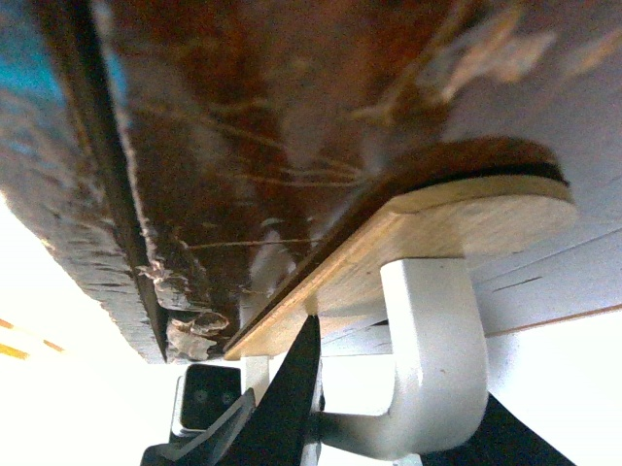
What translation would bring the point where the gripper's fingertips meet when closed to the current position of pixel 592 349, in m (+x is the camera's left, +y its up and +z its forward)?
(-0.129, -0.032, 0.086)

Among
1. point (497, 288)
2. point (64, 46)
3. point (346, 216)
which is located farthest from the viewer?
point (497, 288)

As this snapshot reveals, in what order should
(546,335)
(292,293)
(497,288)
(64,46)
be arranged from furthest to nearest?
(546,335), (497,288), (292,293), (64,46)

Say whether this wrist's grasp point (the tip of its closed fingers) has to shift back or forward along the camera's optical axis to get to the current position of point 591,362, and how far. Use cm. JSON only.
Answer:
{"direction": "forward", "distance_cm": 8.7}

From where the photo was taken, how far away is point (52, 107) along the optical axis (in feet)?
0.11

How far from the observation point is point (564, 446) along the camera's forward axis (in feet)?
0.65

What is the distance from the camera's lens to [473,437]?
0.06 metres

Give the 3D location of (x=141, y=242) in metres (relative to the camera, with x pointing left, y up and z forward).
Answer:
(0.029, -0.001, 0.065)

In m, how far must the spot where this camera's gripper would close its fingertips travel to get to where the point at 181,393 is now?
0.18

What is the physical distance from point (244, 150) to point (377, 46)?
0.055ft

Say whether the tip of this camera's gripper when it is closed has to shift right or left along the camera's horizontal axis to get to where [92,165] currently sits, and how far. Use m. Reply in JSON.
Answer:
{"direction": "left", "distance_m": 0.032}

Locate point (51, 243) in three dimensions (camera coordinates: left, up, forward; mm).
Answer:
(42, -1, 62)

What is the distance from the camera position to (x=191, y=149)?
0.04 metres

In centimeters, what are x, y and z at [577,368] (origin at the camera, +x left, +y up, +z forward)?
(-13.4, -6.6, 19.3)

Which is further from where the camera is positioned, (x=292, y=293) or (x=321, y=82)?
(x=292, y=293)

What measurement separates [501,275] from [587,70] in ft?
0.23

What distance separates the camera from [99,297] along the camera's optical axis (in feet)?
0.30

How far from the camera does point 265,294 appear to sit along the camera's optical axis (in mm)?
89

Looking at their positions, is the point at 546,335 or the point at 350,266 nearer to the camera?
the point at 350,266

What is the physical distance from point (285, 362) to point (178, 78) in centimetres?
6.1

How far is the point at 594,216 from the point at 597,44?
4.0cm

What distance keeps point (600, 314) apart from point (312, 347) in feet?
0.54

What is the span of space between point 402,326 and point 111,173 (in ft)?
0.15

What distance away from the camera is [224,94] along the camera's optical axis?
0.03 metres

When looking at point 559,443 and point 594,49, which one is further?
point 559,443

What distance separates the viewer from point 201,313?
0.10m

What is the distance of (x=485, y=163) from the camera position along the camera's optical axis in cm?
4.3
